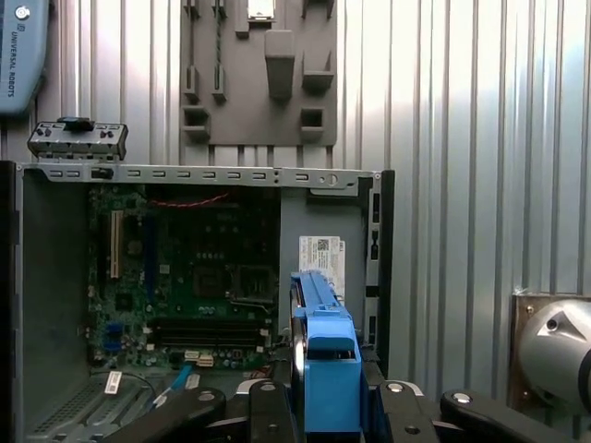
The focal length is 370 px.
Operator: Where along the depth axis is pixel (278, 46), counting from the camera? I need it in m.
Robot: 0.347 metres, roughly.
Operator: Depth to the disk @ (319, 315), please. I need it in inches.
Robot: It's roughly 6.0 inches from the lens.
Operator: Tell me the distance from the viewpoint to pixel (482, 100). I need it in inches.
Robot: Pixel (482, 100) sits about 19.6 inches away.
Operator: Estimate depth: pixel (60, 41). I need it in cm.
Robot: It's 48.1 centimetres away.
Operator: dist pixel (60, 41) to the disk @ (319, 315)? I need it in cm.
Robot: I'd say 54.1 centimetres.
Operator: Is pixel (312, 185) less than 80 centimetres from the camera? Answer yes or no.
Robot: yes
